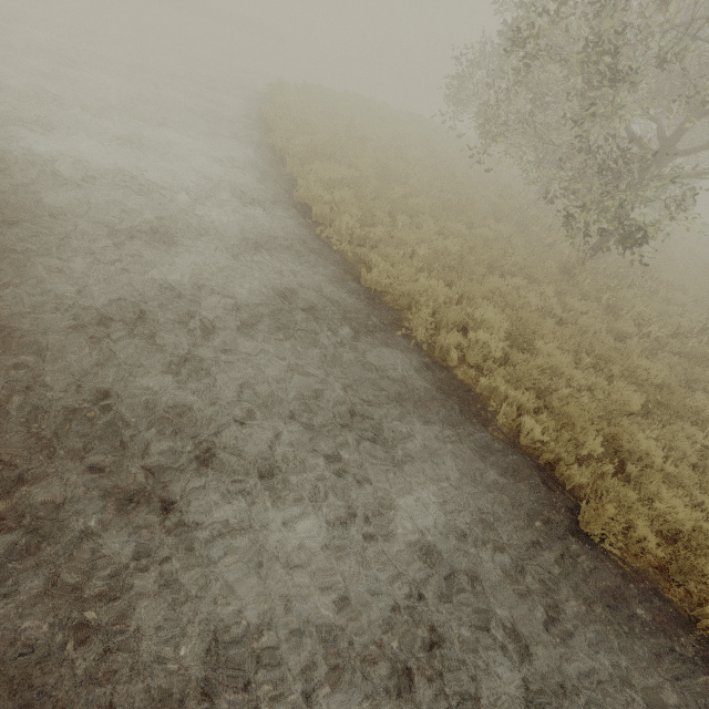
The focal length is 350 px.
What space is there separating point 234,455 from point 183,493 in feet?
1.97

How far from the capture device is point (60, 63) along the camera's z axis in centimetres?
1205

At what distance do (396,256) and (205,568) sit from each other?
6482 mm

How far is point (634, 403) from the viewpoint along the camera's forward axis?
6012 millimetres

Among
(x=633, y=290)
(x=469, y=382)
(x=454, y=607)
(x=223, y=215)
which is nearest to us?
(x=454, y=607)

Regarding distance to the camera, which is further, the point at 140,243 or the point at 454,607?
the point at 140,243

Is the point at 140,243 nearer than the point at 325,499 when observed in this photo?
No

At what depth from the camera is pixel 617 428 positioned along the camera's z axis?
5.02m

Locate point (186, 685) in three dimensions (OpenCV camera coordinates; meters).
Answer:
(-1.19, 2.35, 2.52)

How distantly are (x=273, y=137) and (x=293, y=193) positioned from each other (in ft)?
12.7

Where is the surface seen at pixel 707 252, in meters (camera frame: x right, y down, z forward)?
(21.48, -6.24, 21.58)

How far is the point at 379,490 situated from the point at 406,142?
18.6 m

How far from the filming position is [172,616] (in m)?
2.76

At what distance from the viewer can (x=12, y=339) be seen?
157 inches

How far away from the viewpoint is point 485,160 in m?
21.0

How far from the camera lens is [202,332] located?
16.4 feet

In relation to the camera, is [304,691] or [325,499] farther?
[325,499]

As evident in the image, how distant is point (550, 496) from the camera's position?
15.3ft

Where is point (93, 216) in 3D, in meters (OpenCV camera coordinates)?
(-4.55, -2.41, 6.18)

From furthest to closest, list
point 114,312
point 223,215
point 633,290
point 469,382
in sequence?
point 633,290 > point 223,215 > point 469,382 > point 114,312

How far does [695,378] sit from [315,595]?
29.8 feet

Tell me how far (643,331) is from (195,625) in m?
10.6
